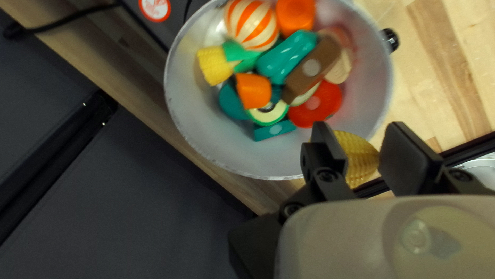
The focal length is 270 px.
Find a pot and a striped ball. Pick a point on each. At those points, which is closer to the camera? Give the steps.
Pot: at (206, 132), depth ~ 28.7 cm
Striped ball: at (252, 23), depth ~ 23.0 cm
Compare the depths: 23.0 < 28.7
Answer: striped ball
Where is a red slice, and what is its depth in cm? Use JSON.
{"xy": [318, 106], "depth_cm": 28.5}
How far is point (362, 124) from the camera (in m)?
0.256
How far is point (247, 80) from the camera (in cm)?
25.3
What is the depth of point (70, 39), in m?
0.380
